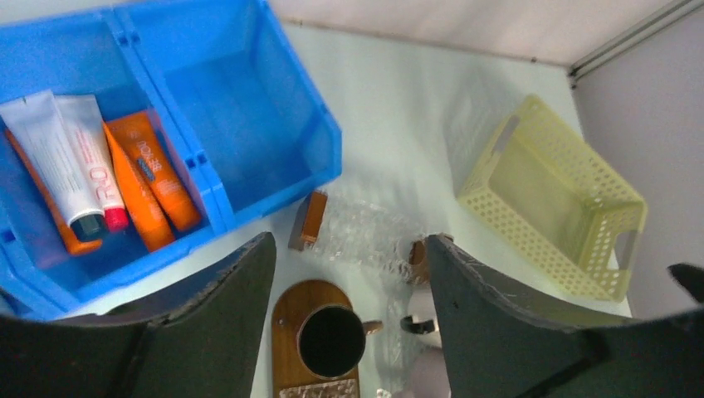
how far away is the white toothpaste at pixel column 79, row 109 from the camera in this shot 15.6 inches.
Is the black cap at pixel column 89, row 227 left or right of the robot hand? Left.
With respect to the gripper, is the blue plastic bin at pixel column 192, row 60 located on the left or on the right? Left.
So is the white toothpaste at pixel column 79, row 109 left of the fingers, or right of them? Left.
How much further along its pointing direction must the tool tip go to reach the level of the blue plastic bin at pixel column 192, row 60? 14.2 inches.
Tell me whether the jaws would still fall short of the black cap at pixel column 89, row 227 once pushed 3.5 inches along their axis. Yes.
